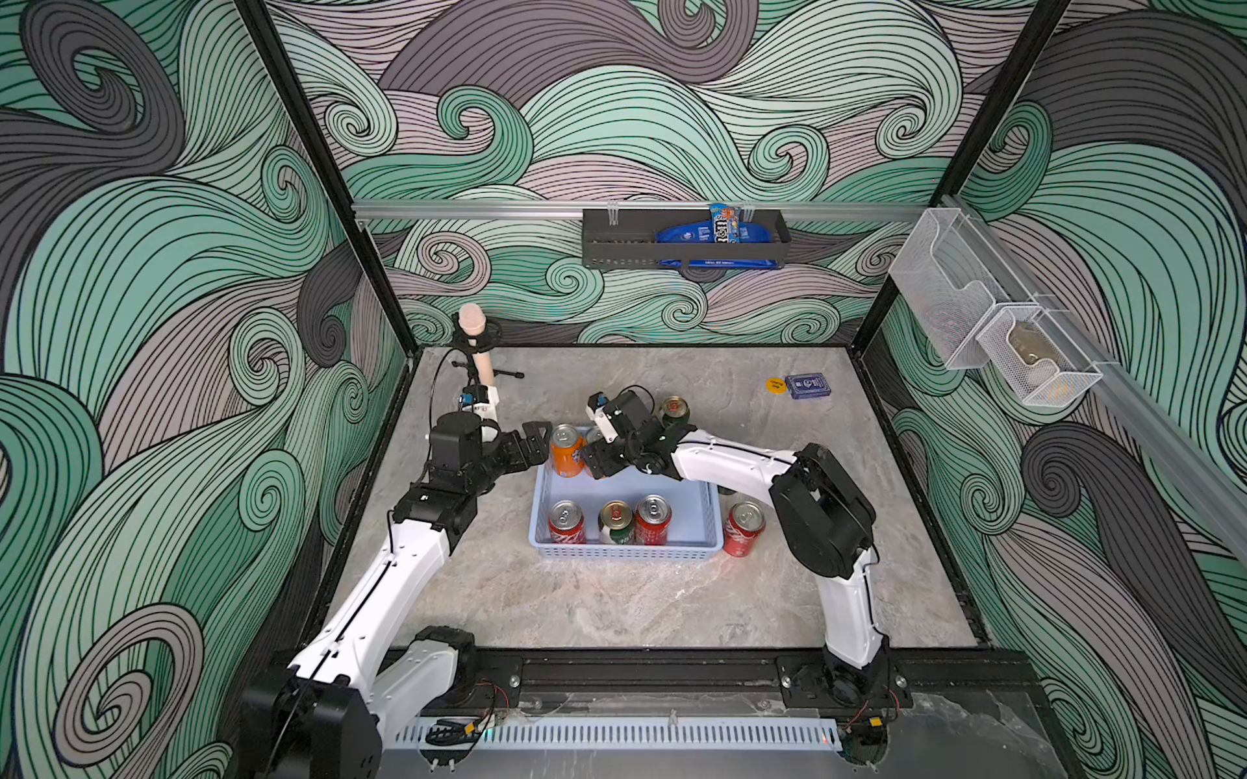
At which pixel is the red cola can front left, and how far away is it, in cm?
(566, 519), 80.9 cm
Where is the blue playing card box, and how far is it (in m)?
(812, 384), 1.133 m
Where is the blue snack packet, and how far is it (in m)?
(726, 224), 0.919 m
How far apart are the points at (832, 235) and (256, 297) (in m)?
1.09
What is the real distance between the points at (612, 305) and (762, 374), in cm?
41.4
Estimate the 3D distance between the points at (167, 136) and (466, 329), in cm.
46.3
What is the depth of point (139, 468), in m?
0.56
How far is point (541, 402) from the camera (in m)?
1.12
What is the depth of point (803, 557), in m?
0.56
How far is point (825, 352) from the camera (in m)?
1.24
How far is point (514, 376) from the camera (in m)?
1.17
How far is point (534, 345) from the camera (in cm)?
125.7
